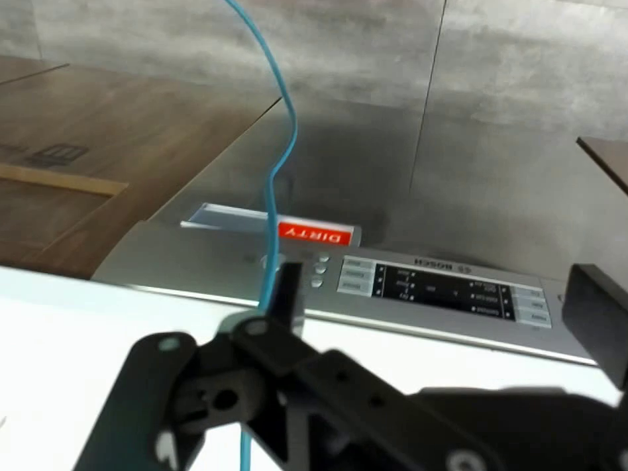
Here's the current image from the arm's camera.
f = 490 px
How far off is the surface at (11, 197) from the surface at (91, 375) (meters)? Number only. Answer: 0.269
From this vantage point, how far off is the surface at (162, 156) (meters)? Number only. Answer: 0.678
Say the depth of the surface at (365, 138). Report lengths in meters. Number only. Answer: 0.820
